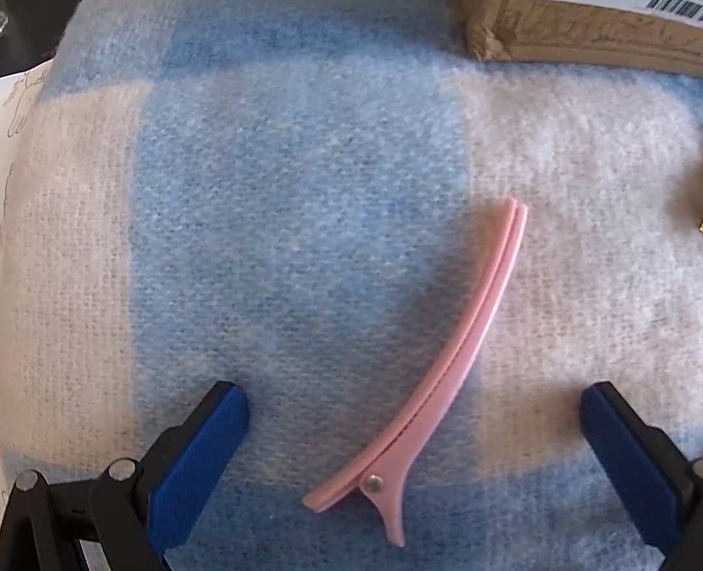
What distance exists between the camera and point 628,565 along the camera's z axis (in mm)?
82

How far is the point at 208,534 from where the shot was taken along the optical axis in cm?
9.8

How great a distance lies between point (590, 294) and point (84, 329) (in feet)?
0.505

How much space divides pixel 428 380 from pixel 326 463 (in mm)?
36

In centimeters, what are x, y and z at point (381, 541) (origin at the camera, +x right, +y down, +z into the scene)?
(0.6, 7.1, 9.5)

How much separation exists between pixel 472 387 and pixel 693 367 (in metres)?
0.077

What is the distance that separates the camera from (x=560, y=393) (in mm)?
96

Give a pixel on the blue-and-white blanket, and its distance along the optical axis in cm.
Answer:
(301, 163), 11.0 cm

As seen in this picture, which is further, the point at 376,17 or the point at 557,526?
the point at 376,17

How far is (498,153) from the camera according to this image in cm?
10.6

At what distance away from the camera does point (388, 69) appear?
0.371 feet

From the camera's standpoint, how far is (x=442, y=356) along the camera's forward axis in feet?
0.315

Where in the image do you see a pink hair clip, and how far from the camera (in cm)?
[438,365], 9.5 cm

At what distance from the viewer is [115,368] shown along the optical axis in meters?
0.105

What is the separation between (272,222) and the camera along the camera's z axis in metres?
0.109

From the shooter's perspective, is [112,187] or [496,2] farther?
[112,187]

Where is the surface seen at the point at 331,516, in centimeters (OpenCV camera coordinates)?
(-0.8, 6.3, 9.7)

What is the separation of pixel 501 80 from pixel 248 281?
100 mm
